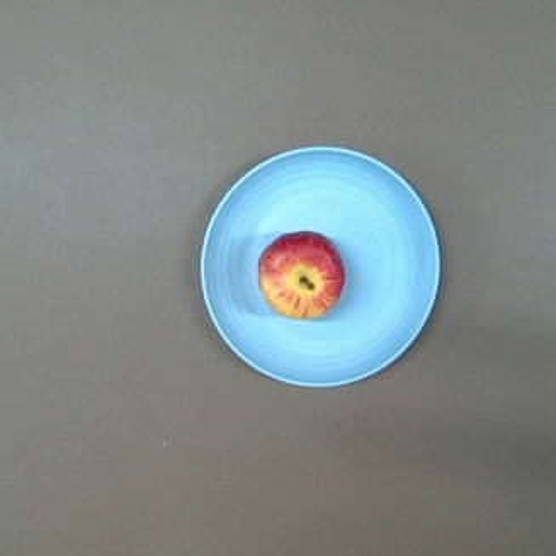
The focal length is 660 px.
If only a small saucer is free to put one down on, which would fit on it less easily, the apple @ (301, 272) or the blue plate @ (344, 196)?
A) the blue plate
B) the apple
A
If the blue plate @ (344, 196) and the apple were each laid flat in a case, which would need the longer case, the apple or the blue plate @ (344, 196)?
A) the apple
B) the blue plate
B
